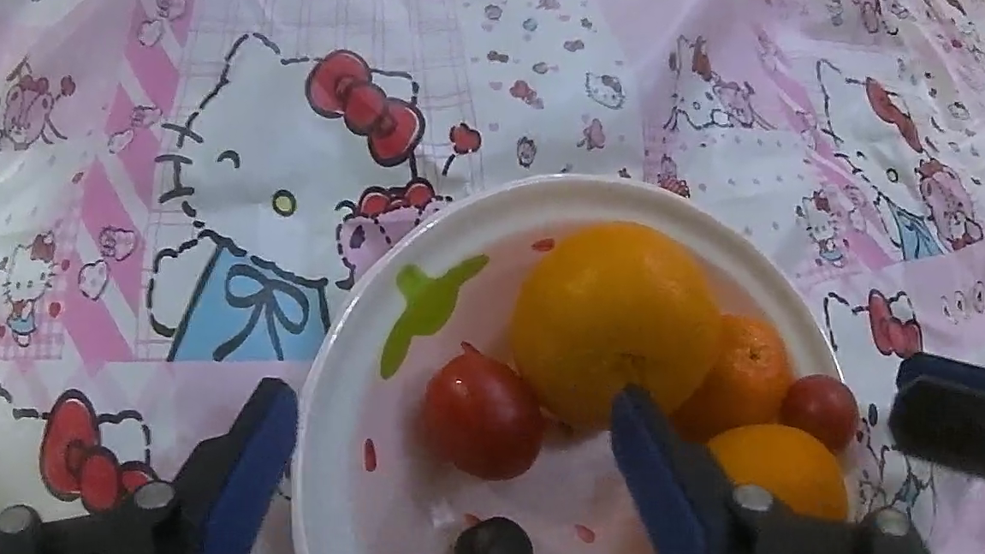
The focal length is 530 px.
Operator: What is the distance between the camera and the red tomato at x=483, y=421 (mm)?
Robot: 142 mm
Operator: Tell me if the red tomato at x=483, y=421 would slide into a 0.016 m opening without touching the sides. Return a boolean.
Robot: False
